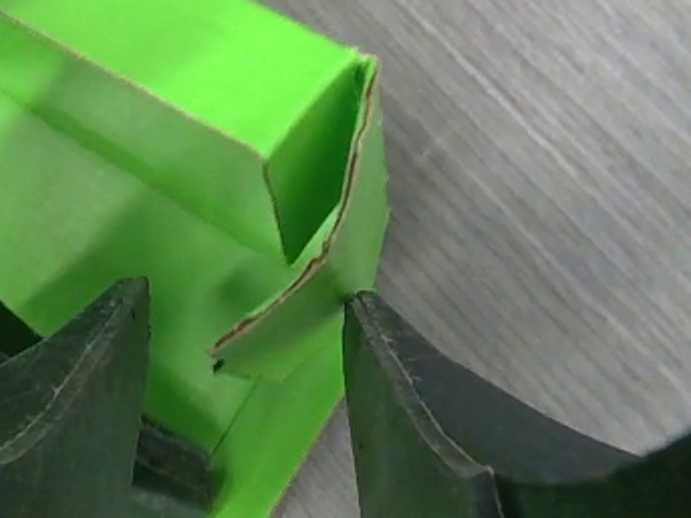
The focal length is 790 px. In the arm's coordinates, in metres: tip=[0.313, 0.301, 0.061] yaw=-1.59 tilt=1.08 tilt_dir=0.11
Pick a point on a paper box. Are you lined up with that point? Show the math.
Paper box: at (135, 121)
Where the gripper would land if lowered vertically: (287, 314)
Gap right in the image ≈ -0.035 m
Gap up in the image ≈ 0.046 m
Image right, in the arm's axes = (cos(yaw), sin(yaw)) = (cos(-1.59), sin(-1.59)) = (-0.019, -1.000)
Image up, in the arm's axes = (-sin(yaw), cos(yaw)) = (1.000, -0.019)
Move = gap right × image right + gap up × image up = -0.035 × (-0.019, -1.000) + 0.046 × (1.000, -0.019) = (0.047, 0.034) m
Target = tip + move = (0.313, 0.301) + (0.047, 0.034) = (0.360, 0.335) m
Distance to move = √(0.047² + 0.034²) = 0.058 m
Lined up (within 0.02 m)? 0.058 ≥ 0.02, so no
